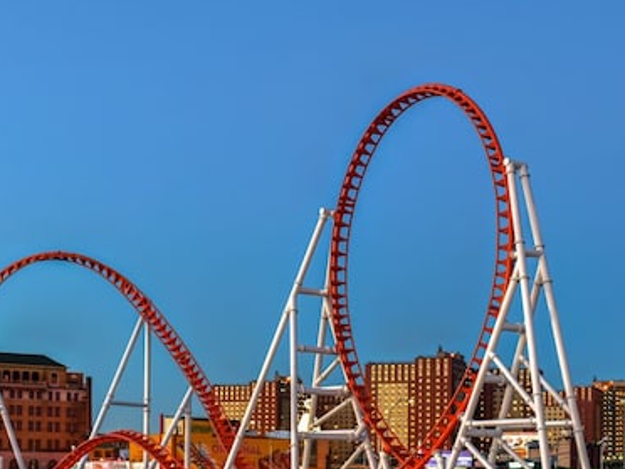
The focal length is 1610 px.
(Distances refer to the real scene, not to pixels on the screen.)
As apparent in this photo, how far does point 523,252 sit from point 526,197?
63.2 inches

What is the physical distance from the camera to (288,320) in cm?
5410

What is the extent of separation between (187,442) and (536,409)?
22412mm

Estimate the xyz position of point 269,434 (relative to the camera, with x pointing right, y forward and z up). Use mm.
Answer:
(-1766, 66470, -8248)

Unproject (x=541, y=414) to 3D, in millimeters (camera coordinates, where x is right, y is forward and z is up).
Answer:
(6290, 44101, -4931)

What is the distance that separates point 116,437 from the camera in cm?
6043

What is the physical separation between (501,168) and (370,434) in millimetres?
10447

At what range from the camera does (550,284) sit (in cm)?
4544

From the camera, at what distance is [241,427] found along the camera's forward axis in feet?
177

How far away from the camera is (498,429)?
46430 mm

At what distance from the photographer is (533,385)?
146ft

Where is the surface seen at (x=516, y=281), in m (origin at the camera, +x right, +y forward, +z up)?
(5.82, 45.83, -1.34)

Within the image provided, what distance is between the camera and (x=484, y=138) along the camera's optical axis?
47.8 metres

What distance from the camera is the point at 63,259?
65438mm

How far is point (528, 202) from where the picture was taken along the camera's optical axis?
45.8m
